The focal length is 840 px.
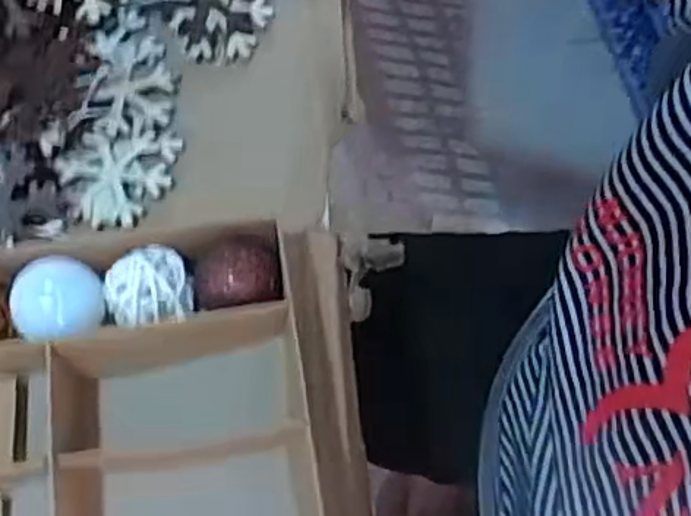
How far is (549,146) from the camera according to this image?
48.11 inches

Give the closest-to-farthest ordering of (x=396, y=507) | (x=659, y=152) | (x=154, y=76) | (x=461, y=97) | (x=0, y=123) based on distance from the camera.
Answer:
(x=659, y=152)
(x=0, y=123)
(x=154, y=76)
(x=396, y=507)
(x=461, y=97)

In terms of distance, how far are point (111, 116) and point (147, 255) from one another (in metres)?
0.093

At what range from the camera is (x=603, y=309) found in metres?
0.311

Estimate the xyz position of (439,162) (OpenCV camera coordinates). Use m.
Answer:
(0.140, -0.141, 1.242)

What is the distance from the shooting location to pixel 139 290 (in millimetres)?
356

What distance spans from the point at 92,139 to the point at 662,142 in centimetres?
27.1

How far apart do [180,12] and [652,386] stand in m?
0.300

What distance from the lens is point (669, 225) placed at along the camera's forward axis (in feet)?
0.918

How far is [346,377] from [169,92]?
0.566 ft

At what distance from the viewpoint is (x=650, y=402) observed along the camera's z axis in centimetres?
28.6

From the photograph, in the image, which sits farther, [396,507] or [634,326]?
[396,507]

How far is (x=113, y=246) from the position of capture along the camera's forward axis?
0.370m

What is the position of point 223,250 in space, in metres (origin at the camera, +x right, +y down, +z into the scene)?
(-0.054, -0.003, 0.370)

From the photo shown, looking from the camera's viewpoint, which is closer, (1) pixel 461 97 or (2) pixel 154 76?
(2) pixel 154 76

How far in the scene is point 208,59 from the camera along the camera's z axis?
1.460ft

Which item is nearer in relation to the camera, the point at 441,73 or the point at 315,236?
the point at 315,236

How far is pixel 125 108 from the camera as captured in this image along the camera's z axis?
1.393 ft

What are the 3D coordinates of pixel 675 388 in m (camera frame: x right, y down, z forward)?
(0.110, 0.043, 0.279)

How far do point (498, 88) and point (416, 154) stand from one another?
15.3 cm

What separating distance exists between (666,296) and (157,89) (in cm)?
27.2

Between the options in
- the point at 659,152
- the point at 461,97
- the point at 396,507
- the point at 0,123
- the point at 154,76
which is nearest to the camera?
the point at 659,152

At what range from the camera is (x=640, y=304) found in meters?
0.293
